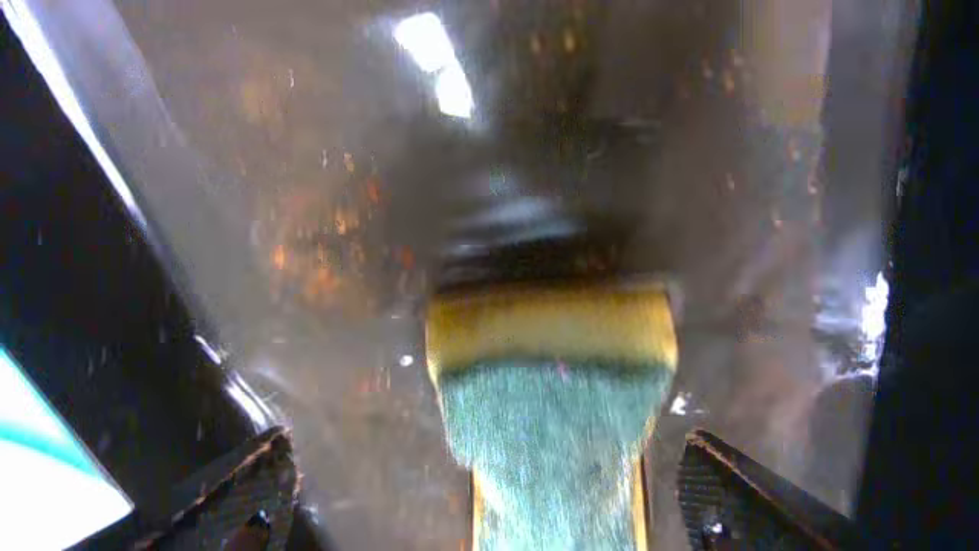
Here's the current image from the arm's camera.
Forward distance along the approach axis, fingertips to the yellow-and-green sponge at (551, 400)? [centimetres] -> 1.2 cm
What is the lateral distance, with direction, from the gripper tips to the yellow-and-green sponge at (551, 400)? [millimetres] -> 14 mm to the right
